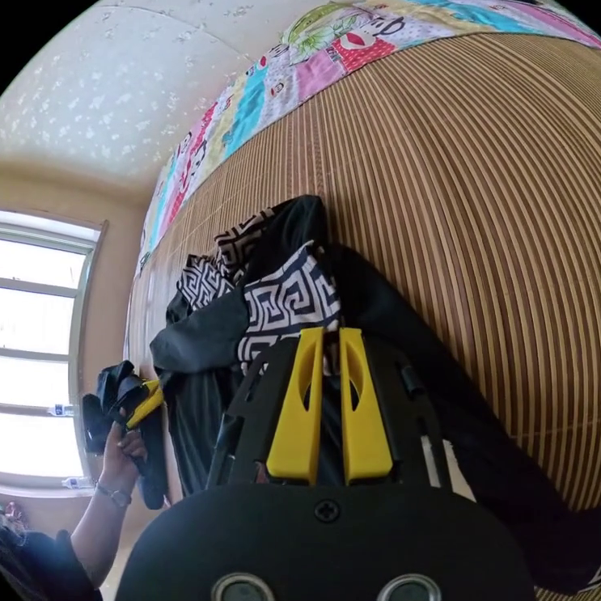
Work out how far the surface at x=234, y=213 is from the camera's viewpoint. Reply in plain English. -> I'd estimate 318 mm.
Need depth of the surface at x=399, y=264 from the camera. Reply in plain English. -> Estimated at 144 mm.
Need depth of the surface at x=302, y=133 from the camera. Reply in plain English. -> Roughly 265 mm.
How far away does the surface at x=335, y=233 sit from the point where this was shot? Reply in plain English. -> Around 189 mm.
What's the distance from my viewpoint to the surface at x=397, y=518? Reply in plain English. -> It's about 32 mm away.
Find the distance between the surface at x=262, y=411 and the camera. Reply in plain English. -> Somewhere near 72 mm.
